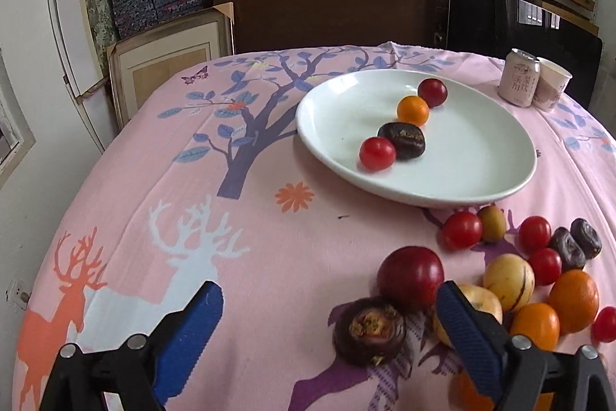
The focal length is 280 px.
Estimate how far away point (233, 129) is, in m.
0.310
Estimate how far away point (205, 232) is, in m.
0.210
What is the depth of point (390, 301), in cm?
15.3
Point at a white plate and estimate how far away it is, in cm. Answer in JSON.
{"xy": [479, 157], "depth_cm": 26.0}
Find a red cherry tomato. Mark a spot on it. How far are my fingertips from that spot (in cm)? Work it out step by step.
Where the fingertips would meet: at (328, 281), depth ≈ 13.1 cm
Red cherry tomato: at (376, 151), depth ≈ 22.3 cm
Ahead = object depth - fingertip depth = 22.3 - 13.1 = 9.2 cm
Right of the fingertips ≈ 4.0 cm
Down from the fingertips ≈ -8.3 cm
Distance = sqrt(ahead^2 + right^2 + down^2) = sqrt(9.2^2 + 4.0^2 + (-8.3)^2) = 13.0 cm
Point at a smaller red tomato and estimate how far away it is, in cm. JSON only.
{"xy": [546, 263], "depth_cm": 15.5}
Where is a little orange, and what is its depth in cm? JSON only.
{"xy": [414, 111], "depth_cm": 27.4}
